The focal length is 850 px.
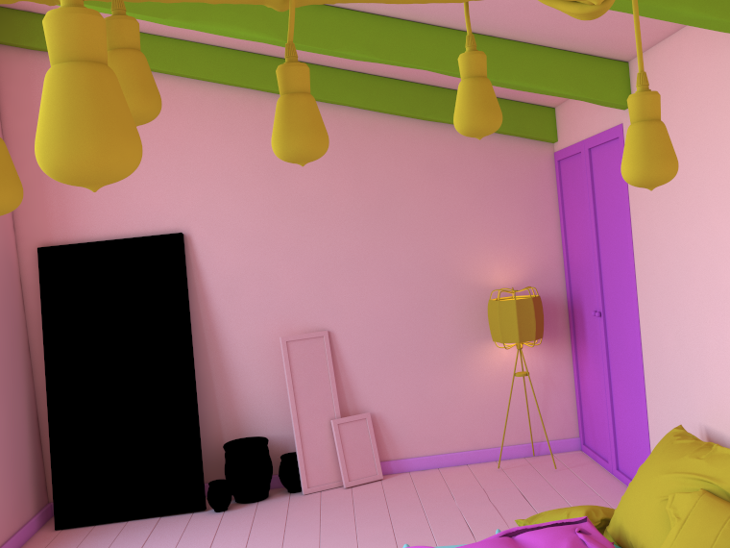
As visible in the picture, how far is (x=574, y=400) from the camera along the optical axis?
7275mm

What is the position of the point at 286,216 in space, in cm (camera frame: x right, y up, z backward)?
(-65, 47, -712)

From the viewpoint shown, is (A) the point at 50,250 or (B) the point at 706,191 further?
(A) the point at 50,250

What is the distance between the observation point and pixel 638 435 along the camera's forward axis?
587 centimetres

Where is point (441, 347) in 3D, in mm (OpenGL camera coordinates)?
(650, -625, -7210)

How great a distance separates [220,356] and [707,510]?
4404 millimetres

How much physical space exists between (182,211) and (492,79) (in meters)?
2.98

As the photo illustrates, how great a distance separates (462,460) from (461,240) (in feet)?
6.16

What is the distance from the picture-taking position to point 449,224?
7187mm

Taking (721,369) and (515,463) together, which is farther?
(515,463)

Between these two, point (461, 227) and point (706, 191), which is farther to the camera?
point (461, 227)

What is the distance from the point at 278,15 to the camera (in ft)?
17.1

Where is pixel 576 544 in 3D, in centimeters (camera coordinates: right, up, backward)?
(104, -133, -411)

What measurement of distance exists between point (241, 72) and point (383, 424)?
10.3ft

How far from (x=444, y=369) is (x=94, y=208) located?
3173 mm

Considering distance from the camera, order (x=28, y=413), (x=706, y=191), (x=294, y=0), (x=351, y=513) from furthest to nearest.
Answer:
1. (x=28, y=413)
2. (x=351, y=513)
3. (x=706, y=191)
4. (x=294, y=0)

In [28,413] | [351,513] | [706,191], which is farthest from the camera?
[28,413]

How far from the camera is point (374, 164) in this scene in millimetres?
7145

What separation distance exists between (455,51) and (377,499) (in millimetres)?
3381

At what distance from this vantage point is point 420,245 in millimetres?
7180

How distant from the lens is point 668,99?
4.79 metres

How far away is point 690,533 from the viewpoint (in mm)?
3628

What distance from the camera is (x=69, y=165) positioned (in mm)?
830
